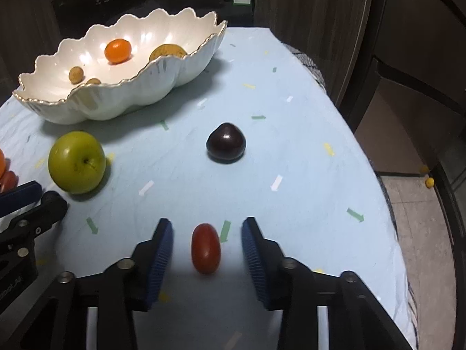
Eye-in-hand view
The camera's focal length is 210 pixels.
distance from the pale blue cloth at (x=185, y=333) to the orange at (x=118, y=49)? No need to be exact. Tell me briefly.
Roughly 346 millimetres.
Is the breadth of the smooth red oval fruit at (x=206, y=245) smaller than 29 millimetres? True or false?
true
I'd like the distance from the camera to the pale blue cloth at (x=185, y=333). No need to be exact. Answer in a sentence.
That's 89 millimetres.
